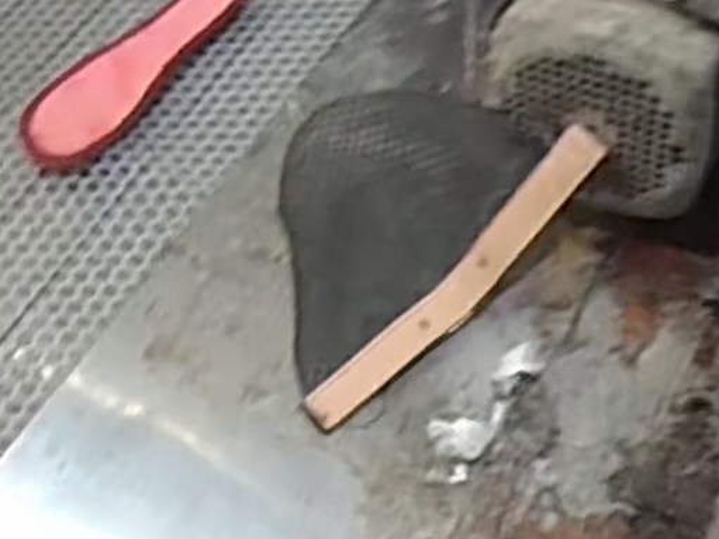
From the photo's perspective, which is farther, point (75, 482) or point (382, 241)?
point (382, 241)

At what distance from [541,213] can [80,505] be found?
0.996 feet

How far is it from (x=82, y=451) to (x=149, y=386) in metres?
0.052

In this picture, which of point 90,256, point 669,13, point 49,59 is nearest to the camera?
point 669,13

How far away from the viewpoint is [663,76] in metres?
0.516

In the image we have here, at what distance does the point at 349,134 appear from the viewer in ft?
2.235

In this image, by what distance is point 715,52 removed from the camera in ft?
1.701

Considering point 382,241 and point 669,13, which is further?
point 382,241

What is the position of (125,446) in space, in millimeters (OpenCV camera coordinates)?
(-133, 102, 587)

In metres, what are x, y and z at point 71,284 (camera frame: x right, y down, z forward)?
(-0.193, 0.011, 0.693)

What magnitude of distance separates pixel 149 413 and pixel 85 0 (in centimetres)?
39.8

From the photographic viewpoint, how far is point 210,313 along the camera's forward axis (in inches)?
24.78

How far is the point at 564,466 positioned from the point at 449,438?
0.064 meters

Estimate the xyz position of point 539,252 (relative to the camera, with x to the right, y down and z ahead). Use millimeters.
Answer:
(113, -10, 647)

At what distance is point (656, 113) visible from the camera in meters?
0.542

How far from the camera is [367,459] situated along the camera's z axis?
572 mm

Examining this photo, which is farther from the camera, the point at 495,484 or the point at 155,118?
the point at 155,118

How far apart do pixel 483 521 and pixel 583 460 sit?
0.064 metres

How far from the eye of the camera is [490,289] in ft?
2.013

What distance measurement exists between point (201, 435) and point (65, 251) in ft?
0.653

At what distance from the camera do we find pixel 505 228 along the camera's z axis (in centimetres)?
59.3

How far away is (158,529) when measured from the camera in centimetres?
55.9

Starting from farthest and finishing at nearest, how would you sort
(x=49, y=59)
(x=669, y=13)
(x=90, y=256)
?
(x=49, y=59) → (x=90, y=256) → (x=669, y=13)
